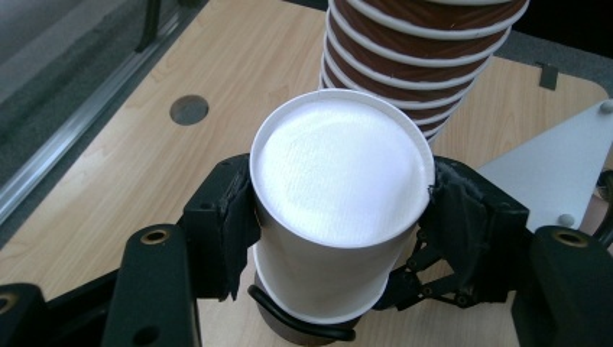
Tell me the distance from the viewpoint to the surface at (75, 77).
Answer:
About 1.146 m.
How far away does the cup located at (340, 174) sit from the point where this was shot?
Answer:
About 0.095 m.
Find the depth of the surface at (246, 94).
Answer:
About 0.415 m.
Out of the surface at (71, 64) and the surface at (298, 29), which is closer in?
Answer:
The surface at (298, 29).
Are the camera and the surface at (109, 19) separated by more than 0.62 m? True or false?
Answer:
True.
